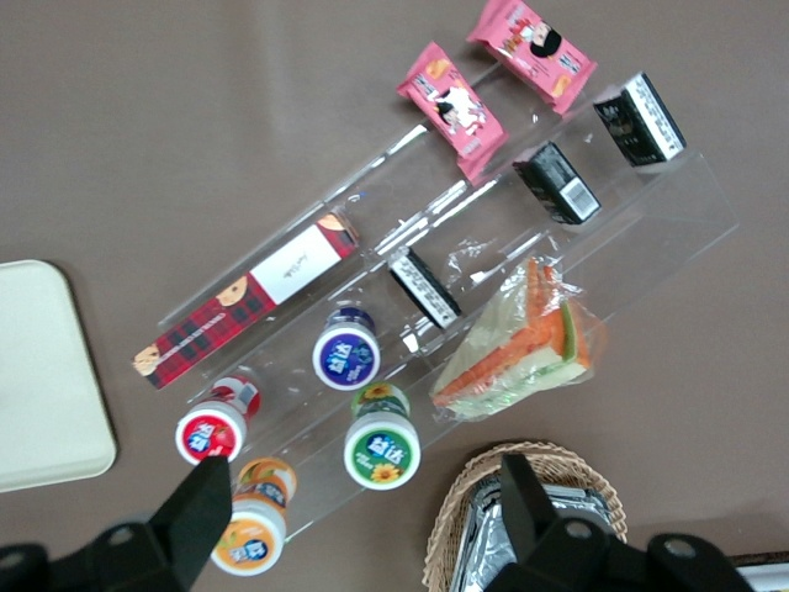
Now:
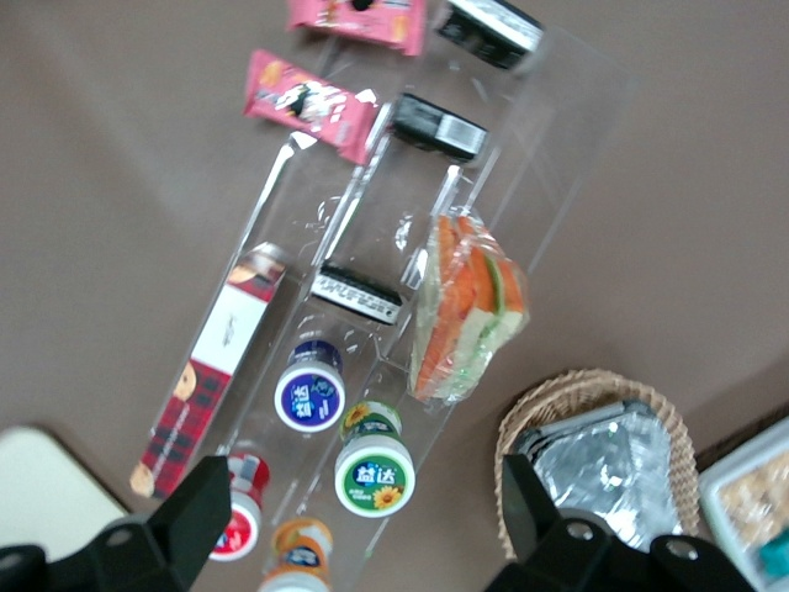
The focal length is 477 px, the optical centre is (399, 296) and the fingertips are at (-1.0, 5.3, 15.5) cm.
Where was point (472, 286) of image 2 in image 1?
[550, 327]
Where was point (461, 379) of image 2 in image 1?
[486, 402]
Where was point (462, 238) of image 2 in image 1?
[549, 285]
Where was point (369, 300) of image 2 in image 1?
[435, 298]
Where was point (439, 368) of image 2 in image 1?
[477, 383]
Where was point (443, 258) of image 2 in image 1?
[530, 293]
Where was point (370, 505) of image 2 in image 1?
[368, 473]
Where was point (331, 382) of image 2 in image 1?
[372, 353]
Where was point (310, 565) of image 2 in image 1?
[278, 504]
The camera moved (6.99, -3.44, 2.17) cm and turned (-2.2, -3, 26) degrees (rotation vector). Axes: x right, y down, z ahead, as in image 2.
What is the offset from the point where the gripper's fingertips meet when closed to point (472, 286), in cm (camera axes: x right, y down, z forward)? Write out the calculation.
Same point in image 1: (550, 327)
Lens distortion: small
Corrected for the turn = (550, 327) rotated by (2.2, 3, -26) degrees = (571, 233)
Shift in x = 571 - 472 = 99 px
Pixels from centre = 571 - 399 = 172 px
Depth = (focal length * move right - pixels from centre * move ahead) / shift = (477 * 6.99 - 172 * 2.17) / 99 = (3334.23 - 373.24) / 99 = 2960.99 / 99 = 29.9 cm
Right of the camera = (x - centre x) * depth / focal length = (472 - 399) * 29.9 / 477 = 4.6 cm
Down from the camera = (y - centre y) * depth / focal length = (286 - 296) * 29.9 / 477 = -0.6 cm
Offset = (right, down, depth) - fingertips = (4.6, -0.6, 29.9) - (-1.0, 5.3, 15.5) = (5.6, -5.9, 14.4) cm
Would closing now pinch that exact spot? no
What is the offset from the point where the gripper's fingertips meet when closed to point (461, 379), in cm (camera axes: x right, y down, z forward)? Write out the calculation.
Same point in image 1: (486, 402)
Lens distortion: small
Corrected for the turn = (486, 402) rotated by (2.2, 3, -26) degrees = (545, 330)
Shift in x = 545 - 461 = 84 px
Pixels from centre = 545 - 399 = 146 px
Depth = (focal length * move right - pixels from centre * move ahead) / shift = (477 * 6.99 - 146 * 2.17) / 84 = (3334.23 - 316.82) / 84 = 3017.41 / 84 = 35.9 cm
Right of the camera = (x - centre x) * depth / focal length = (461 - 399) * 35.9 / 477 = 4.7 cm
Down from the camera = (y - centre y) * depth / focal length = (379 - 296) * 35.9 / 477 = 6.2 cm
Offset = (right, down, depth) - fingertips = (4.7, 6.2, 35.9) - (-1.0, 5.3, 15.5) = (5.7, 0.9, 20.4) cm
Would closing now pinch that exact spot? no
